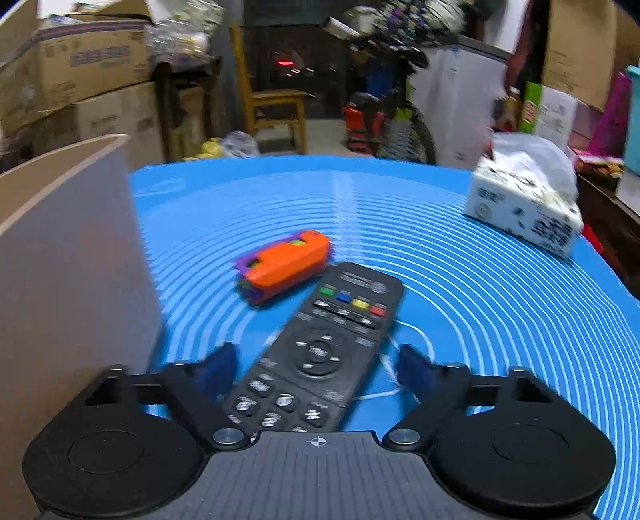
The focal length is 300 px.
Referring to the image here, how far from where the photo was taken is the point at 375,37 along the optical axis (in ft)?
2.77

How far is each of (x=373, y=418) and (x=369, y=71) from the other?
4.451 ft

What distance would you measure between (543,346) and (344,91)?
3.07m

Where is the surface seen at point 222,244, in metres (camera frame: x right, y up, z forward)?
(-0.082, 0.032, 0.246)

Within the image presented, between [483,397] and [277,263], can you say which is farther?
[277,263]

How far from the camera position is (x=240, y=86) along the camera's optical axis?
4.828ft

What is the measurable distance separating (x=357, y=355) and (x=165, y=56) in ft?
3.74

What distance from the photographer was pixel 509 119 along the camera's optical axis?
0.84m

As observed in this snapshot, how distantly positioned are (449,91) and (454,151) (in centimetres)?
28.3

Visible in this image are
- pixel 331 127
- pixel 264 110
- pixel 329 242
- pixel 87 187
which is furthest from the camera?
pixel 331 127

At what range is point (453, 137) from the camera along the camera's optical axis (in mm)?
1120

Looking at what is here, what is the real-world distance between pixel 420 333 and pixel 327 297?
0.06 meters

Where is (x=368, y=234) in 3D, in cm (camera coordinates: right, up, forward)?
(4.4, 4.1, 25.9)

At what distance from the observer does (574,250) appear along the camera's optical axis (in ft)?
0.84

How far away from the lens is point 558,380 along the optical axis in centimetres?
13.9

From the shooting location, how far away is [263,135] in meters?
2.21

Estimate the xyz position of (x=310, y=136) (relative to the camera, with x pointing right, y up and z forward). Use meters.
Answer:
(-0.071, 1.189, 2.256)

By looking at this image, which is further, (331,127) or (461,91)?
(331,127)

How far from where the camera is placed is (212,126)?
147.4 centimetres

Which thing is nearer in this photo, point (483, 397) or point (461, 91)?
point (483, 397)

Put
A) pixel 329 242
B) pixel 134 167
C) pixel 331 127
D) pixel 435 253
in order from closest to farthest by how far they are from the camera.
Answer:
pixel 329 242, pixel 435 253, pixel 134 167, pixel 331 127

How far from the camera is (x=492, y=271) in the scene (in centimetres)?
22.3

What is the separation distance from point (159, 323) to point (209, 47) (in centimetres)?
171.1
